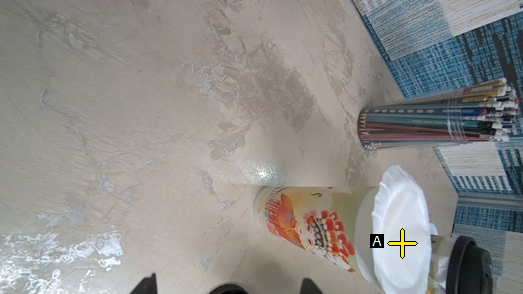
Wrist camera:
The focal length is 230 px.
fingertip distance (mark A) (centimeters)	17
